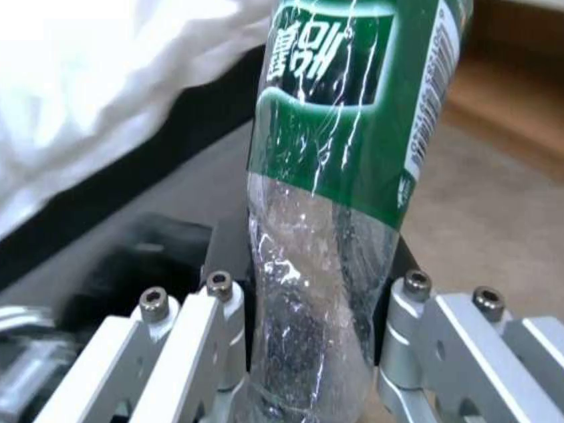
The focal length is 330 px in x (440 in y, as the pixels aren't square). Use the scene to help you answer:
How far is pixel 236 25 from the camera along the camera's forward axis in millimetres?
540

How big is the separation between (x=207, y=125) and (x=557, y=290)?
2.300 ft

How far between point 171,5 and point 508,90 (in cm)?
83.6

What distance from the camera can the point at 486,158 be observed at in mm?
832

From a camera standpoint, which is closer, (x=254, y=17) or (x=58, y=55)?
(x=58, y=55)

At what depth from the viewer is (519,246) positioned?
678 millimetres

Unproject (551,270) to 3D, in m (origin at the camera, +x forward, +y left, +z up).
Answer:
(0.638, -0.514, -0.086)

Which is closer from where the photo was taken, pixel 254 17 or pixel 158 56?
pixel 158 56

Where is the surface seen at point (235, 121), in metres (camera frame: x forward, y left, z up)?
(0.691, 0.099, 0.143)

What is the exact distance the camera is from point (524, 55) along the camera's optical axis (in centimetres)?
92.3

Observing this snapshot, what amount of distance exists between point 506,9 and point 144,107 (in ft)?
3.180

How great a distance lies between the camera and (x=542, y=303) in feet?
1.985

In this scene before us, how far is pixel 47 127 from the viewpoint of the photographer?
1.434ft

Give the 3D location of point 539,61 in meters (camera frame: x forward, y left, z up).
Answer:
(0.894, -0.683, 0.298)

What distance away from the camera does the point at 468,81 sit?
917mm

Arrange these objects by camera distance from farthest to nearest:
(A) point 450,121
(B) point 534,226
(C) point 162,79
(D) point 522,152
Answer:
(A) point 450,121 → (D) point 522,152 → (B) point 534,226 → (C) point 162,79

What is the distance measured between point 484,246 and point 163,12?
27.05 inches

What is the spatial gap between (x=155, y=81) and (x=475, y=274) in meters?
0.646

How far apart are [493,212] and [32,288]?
941mm

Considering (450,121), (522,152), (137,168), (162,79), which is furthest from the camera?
(450,121)

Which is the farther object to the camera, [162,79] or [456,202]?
[456,202]

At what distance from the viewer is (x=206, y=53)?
52.9 centimetres

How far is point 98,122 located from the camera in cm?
46.4
